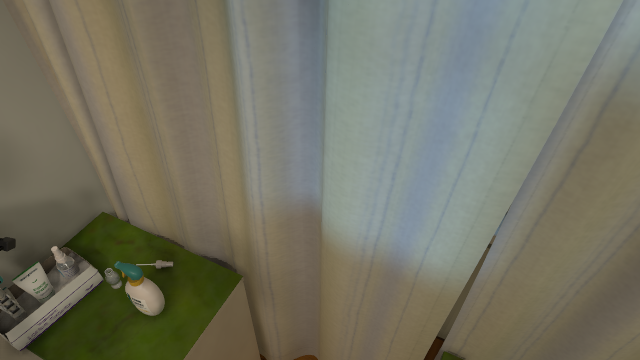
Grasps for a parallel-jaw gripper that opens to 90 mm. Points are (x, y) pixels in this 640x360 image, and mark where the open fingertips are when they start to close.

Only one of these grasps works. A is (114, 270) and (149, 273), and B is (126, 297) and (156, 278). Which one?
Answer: A

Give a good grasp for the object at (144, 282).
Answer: [[121, 282], [149, 271]]

